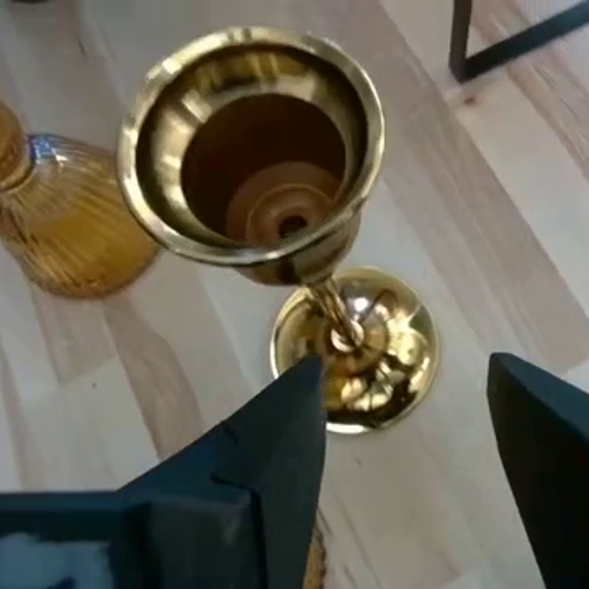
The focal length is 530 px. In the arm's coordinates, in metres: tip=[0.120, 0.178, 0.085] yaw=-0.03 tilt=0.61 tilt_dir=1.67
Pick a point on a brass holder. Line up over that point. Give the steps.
Brass holder: at (249, 149)
Going straight down, the gripper lands at: (418, 404)
Gap right in the image ≈ -0.043 m
Gap up in the image ≈ 0.060 m
Image right, in the arm's axes = (cos(yaw), sin(yaw)) = (cos(-0.03), sin(-0.03)) = (1.000, -0.030)
Image up, in the arm's axes = (-sin(yaw), cos(yaw)) = (0.030, 1.000)
Move = gap right × image right + gap up × image up = -0.043 × (1.000, -0.030) + 0.060 × (0.030, 1.000) = (-0.041, 0.061) m
New position = tip + move = (0.120, 0.178) + (-0.041, 0.061) = (0.079, 0.239) m
Distance to move = √((-0.041)² + 0.061²) = 0.073 m
Lined up before the move (within 0.02 m)? 0.073 ≥ 0.02, so no
